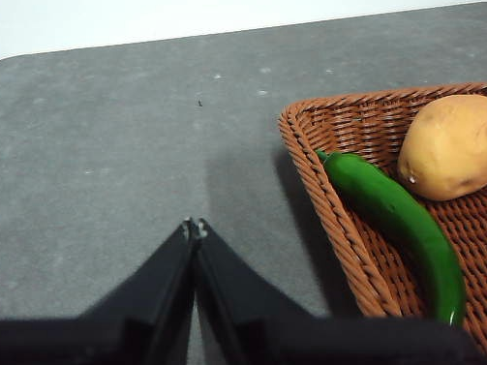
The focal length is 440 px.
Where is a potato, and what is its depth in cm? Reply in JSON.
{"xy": [450, 147], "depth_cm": 28.0}
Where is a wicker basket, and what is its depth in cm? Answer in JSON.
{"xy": [318, 193], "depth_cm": 26.3}
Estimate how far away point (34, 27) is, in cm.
73.3
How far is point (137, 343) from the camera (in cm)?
6.2
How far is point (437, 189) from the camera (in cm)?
28.7
